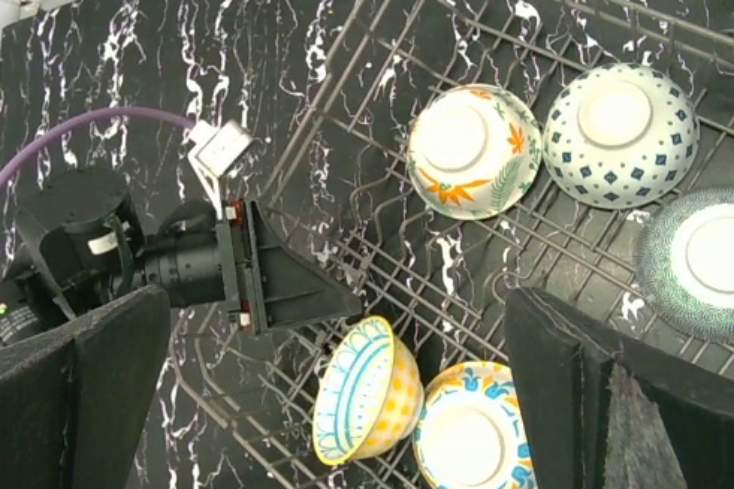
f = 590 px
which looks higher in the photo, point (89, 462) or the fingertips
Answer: the fingertips
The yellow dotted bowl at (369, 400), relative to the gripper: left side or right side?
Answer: right
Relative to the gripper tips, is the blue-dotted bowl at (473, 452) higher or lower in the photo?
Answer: lower
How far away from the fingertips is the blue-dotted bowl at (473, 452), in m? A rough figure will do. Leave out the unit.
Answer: 0.34
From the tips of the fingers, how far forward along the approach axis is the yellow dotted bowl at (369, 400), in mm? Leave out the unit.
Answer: 109
